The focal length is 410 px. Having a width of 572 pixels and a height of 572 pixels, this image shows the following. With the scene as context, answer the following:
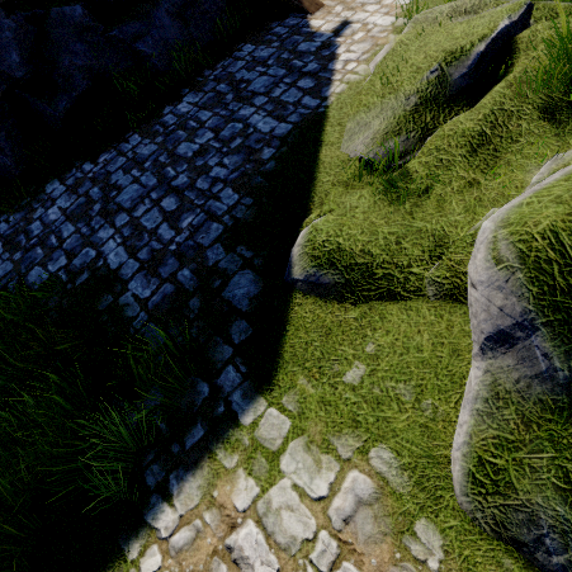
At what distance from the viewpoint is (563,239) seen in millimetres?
2316

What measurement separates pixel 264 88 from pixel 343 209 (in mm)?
3280

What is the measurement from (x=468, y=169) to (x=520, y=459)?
2507mm

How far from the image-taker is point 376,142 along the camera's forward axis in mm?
4466

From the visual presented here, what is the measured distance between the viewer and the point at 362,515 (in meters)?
2.78

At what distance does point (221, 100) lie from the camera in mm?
6392

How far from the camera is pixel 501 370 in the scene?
8.39 ft

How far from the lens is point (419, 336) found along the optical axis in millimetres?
3287

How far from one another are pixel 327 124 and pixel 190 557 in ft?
15.5

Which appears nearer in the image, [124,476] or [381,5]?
[124,476]

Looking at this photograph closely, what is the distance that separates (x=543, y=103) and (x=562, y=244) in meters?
2.33

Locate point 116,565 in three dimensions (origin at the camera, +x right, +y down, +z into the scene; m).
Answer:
(-1.26, 2.02, 3.16)

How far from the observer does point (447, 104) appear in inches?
168

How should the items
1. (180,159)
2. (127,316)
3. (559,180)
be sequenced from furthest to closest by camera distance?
1. (180,159)
2. (127,316)
3. (559,180)

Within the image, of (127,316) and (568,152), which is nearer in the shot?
(568,152)

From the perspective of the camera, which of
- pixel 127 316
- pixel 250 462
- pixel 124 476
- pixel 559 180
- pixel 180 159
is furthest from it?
pixel 180 159

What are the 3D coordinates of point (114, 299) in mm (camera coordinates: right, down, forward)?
(-2007, 137, 4693)

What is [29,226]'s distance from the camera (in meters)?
6.14

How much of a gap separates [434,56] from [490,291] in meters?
3.23

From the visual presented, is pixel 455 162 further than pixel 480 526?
Yes

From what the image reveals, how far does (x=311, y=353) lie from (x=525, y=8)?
4.57m

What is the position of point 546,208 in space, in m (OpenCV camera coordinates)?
(1.52, -0.47, 2.42)

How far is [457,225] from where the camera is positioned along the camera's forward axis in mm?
3574
